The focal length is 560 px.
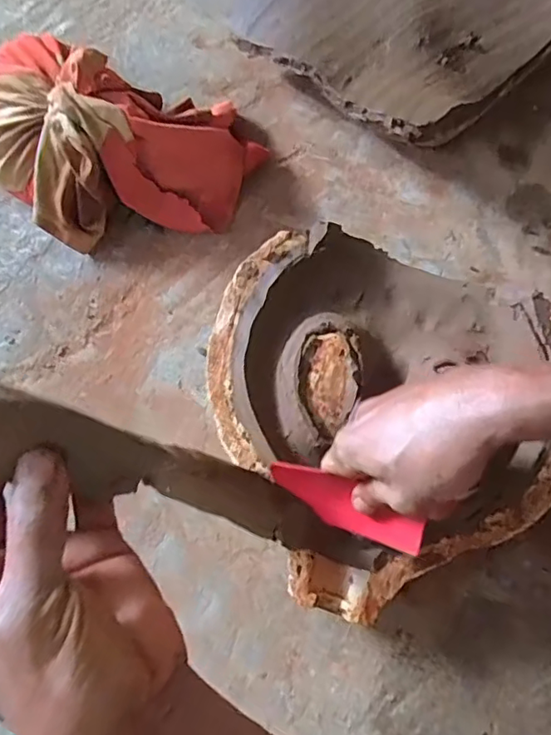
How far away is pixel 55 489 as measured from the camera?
0.226 metres

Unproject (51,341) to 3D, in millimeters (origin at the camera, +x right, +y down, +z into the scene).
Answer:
(-203, -24, 501)

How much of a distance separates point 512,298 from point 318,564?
0.854 feet

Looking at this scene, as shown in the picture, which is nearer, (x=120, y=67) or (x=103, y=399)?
(x=103, y=399)

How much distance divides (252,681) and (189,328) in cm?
28.9

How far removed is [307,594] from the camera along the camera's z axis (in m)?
0.410

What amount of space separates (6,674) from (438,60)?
54.9 cm

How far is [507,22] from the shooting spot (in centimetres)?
52.2

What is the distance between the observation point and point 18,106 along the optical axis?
0.473m

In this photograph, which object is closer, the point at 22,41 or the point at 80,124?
the point at 80,124

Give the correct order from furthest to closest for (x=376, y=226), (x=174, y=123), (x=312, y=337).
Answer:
(x=376, y=226)
(x=174, y=123)
(x=312, y=337)

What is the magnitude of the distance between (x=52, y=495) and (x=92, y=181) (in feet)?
1.110

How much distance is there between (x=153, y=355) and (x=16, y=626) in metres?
0.319

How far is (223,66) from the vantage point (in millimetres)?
567

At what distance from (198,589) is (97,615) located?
24.5 cm

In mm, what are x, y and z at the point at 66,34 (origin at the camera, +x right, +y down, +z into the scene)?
(-221, -353, 575)

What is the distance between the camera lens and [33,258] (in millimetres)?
515

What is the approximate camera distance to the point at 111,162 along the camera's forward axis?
0.475 metres

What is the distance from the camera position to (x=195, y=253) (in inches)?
20.58

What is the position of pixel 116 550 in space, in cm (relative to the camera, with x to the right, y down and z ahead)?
(-7.6, 8.7, 26.9)

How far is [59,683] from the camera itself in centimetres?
20.0

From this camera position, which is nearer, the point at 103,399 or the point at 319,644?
the point at 319,644

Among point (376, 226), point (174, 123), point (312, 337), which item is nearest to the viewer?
point (312, 337)
